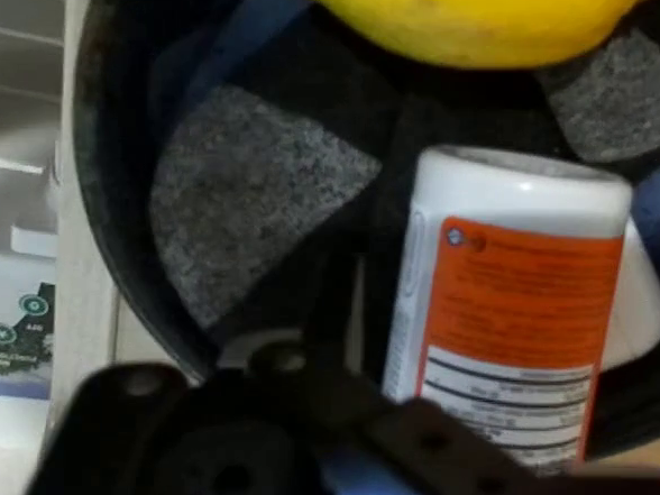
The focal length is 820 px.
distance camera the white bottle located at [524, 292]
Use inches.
Approximately 7.3 inches
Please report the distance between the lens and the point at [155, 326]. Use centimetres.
Approximately 20.7 centimetres
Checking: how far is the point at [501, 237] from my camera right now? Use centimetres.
Approximately 18.6 centimetres
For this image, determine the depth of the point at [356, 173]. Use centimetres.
Approximately 21.2 centimetres
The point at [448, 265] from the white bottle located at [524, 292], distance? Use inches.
Approximately 0.8 inches
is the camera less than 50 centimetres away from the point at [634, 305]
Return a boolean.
True
